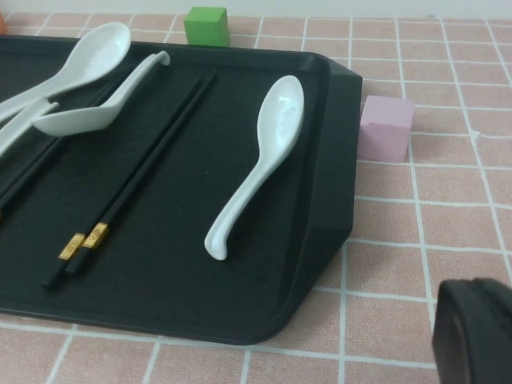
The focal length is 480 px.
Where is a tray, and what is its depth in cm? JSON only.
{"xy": [166, 267], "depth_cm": 30.3}
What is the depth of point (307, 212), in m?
0.304
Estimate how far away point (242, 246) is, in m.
0.313
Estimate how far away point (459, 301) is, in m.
0.105
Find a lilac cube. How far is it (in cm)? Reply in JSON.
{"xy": [386, 128], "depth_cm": 36.0}
